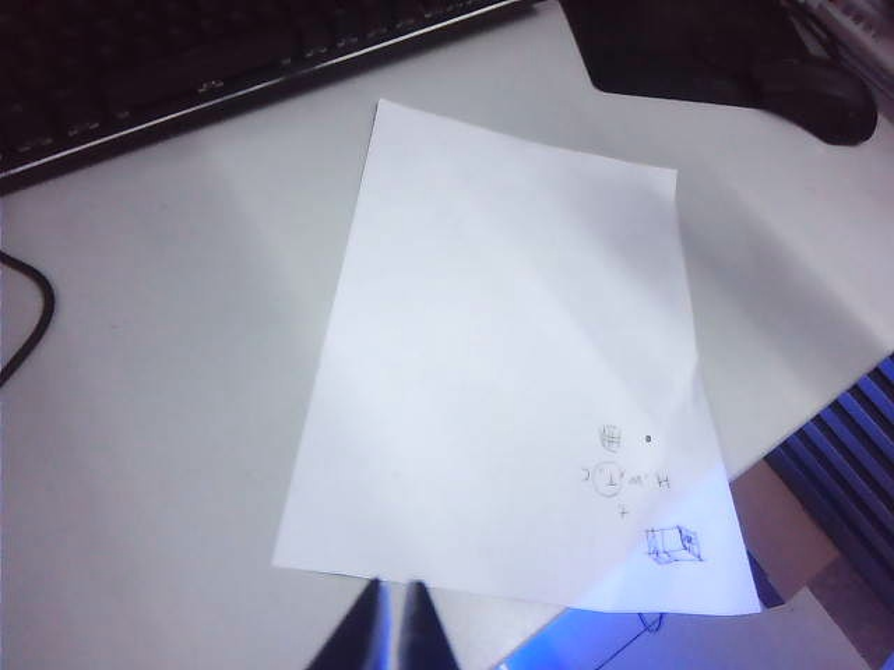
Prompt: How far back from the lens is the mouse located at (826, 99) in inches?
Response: 19.9

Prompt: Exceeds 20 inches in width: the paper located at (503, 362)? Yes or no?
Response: No

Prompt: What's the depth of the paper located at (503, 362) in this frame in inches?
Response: 13.2

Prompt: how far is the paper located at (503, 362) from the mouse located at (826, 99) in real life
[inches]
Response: 14.8

